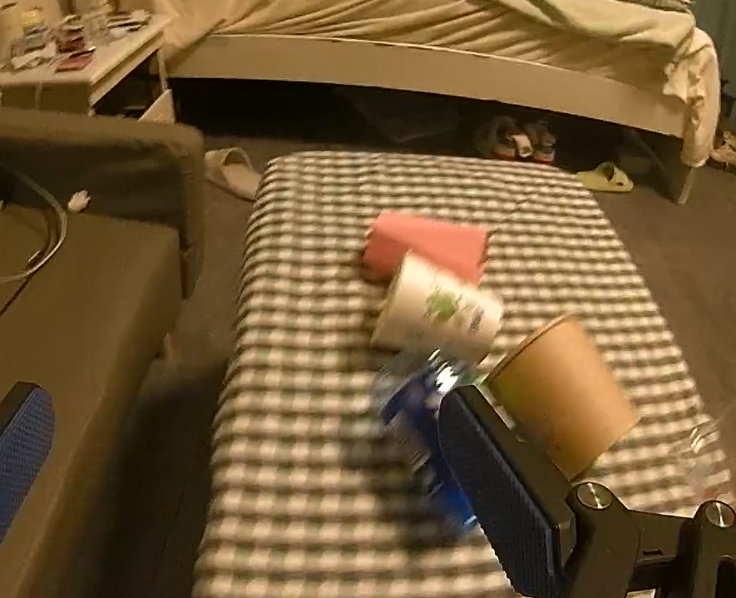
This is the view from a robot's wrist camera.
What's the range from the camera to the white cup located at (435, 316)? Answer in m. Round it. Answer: approximately 0.35 m
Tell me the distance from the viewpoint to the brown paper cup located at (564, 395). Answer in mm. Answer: approximately 296 mm
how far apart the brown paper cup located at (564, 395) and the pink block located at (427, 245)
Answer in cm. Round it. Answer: approximately 17 cm
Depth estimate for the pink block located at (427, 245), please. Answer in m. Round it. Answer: approximately 0.40 m
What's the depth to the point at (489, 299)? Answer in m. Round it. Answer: approximately 0.37 m
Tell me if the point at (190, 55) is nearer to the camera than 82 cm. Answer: no
